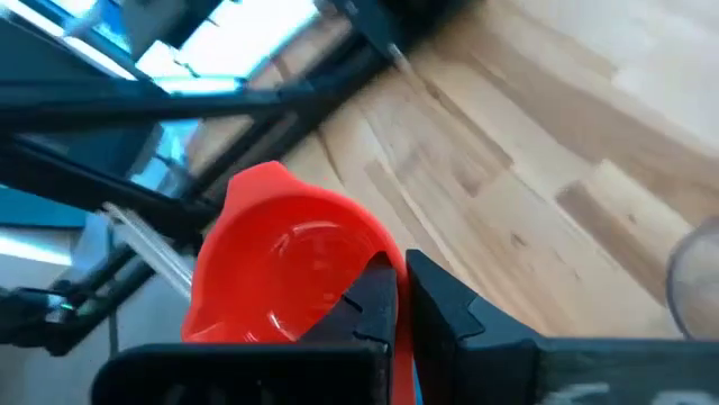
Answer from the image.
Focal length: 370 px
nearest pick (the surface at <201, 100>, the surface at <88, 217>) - the surface at <201, 100>
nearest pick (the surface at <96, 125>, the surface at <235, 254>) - the surface at <235, 254>
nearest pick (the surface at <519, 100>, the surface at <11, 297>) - the surface at <519, 100>
